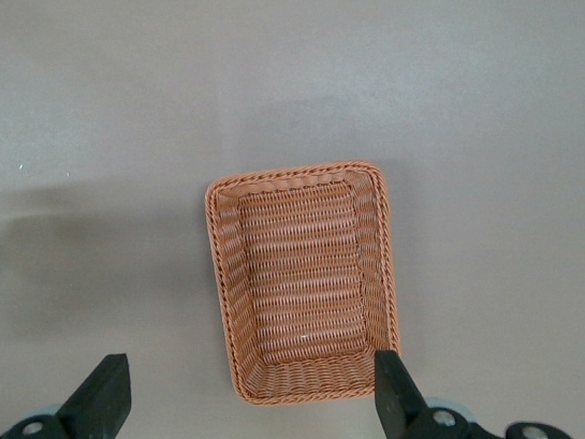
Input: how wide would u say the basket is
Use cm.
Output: My estimate is 24.3 centimeters.
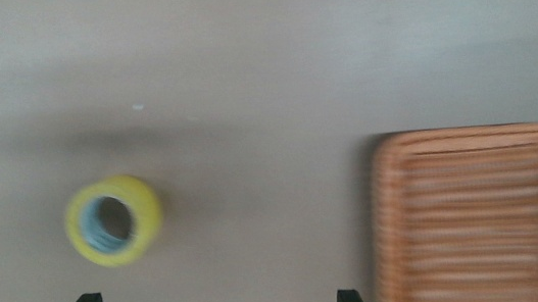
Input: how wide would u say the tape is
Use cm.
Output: My estimate is 12.0 centimeters.
